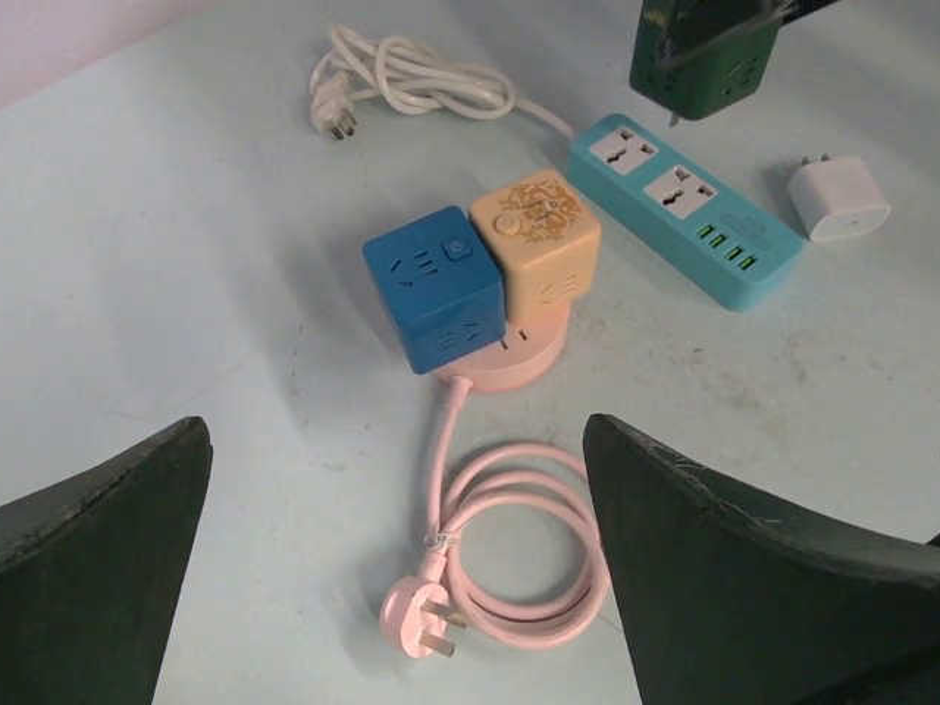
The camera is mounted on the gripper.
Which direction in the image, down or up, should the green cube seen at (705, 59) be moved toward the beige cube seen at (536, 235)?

down

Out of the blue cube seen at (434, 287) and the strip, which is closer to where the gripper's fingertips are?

the blue cube

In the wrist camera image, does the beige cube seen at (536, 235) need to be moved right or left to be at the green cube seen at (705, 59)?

right

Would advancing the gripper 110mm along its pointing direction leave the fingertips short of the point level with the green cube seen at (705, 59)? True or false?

true

